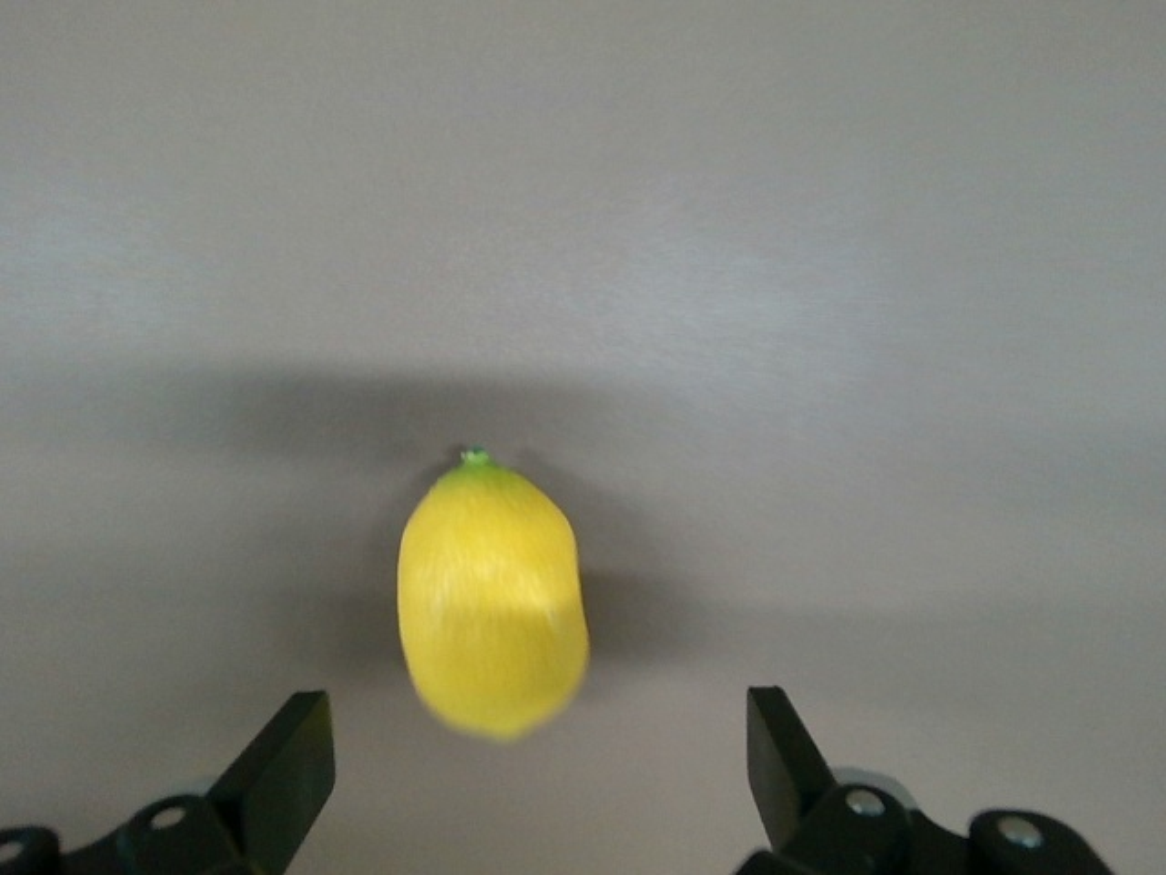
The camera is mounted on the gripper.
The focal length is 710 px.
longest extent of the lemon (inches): 3.9
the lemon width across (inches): 2.3
